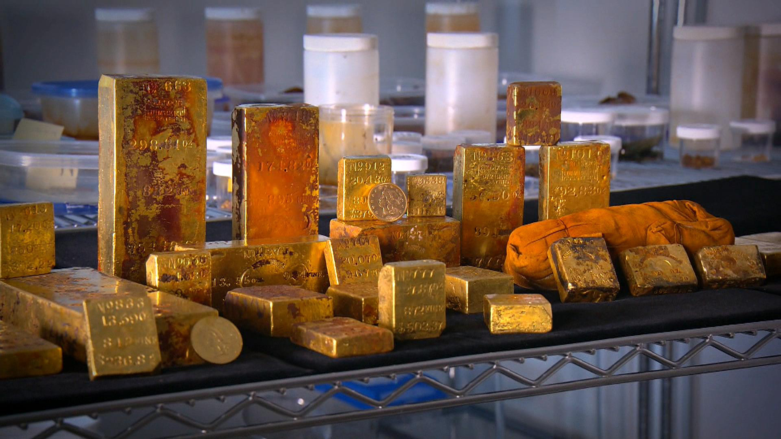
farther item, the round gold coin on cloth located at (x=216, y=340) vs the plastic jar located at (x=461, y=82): the plastic jar
